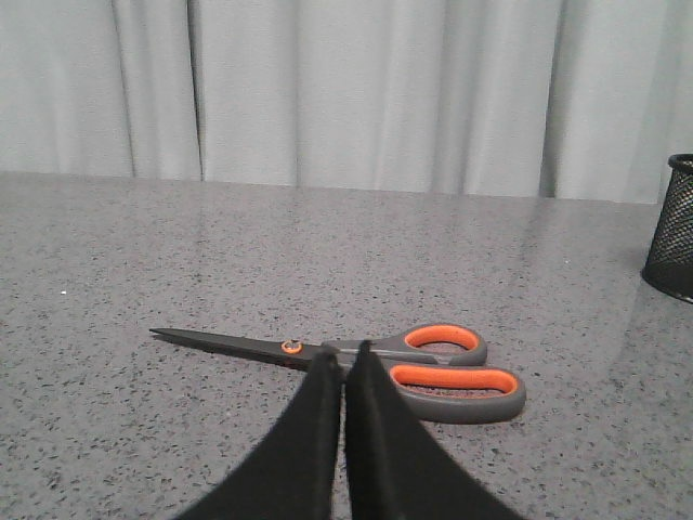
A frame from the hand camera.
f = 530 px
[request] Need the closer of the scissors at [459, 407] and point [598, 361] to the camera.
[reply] the scissors at [459, 407]
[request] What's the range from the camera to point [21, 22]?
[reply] about 52.0 cm
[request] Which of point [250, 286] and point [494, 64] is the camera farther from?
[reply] point [494, 64]
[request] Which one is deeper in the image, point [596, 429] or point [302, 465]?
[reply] point [596, 429]
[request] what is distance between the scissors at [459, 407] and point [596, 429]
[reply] about 6.7 cm
